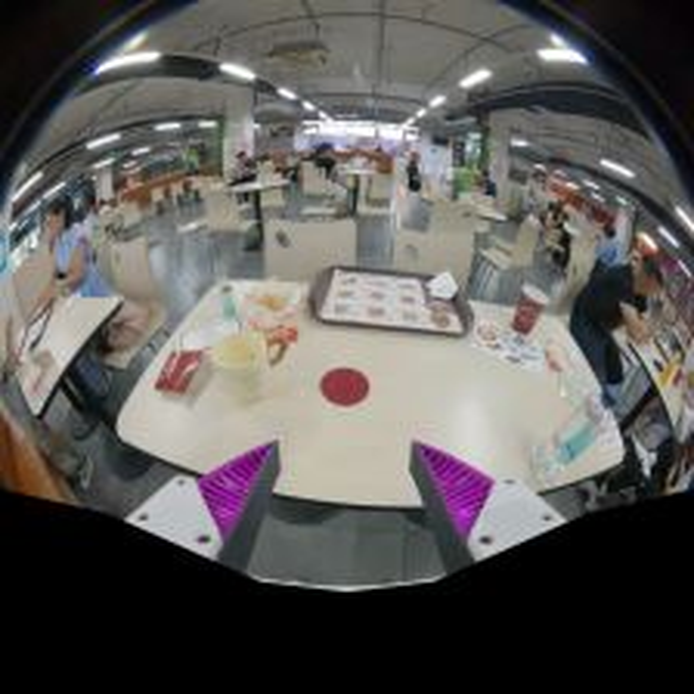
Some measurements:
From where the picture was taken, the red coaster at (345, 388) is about 49.8 centimetres away.
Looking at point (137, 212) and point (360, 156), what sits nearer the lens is point (137, 212).
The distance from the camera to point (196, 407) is 43.8 centimetres.
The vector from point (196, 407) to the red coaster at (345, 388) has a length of 28.5 centimetres.
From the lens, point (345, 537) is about 90.5 centimetres away.
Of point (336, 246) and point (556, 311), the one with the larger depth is point (556, 311).
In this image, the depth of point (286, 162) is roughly 535.2 centimetres.
